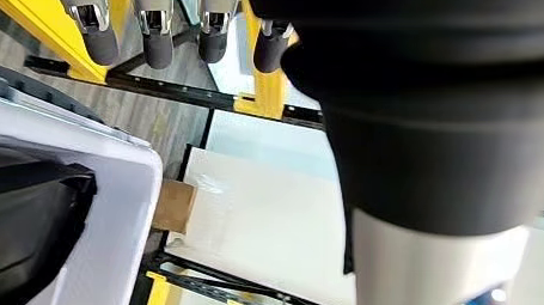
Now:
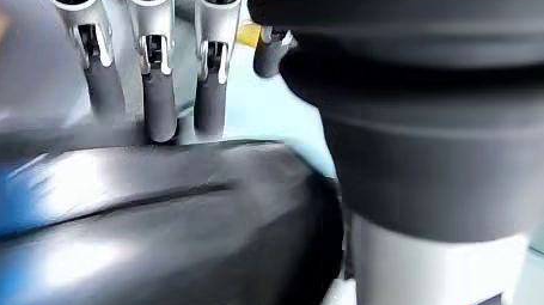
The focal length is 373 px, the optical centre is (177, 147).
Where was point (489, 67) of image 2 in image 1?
on the gripper
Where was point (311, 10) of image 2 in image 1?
on the gripper
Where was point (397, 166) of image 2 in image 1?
on the gripper
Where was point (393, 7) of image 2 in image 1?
on the gripper
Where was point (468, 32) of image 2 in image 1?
on the gripper
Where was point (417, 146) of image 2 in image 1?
on the gripper
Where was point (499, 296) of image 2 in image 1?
on the gripper
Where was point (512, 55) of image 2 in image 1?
on the gripper
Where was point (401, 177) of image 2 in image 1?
on the gripper
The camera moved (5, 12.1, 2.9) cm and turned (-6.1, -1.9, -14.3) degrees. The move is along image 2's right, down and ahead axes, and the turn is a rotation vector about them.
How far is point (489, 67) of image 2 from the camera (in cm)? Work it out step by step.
In image 1: it moves with the camera, so can't triangulate
Depth by eye ≈ 5.1 cm
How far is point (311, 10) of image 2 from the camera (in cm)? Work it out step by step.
In image 1: it moves with the camera, so can't triangulate
Depth by eye ≈ 5.8 cm
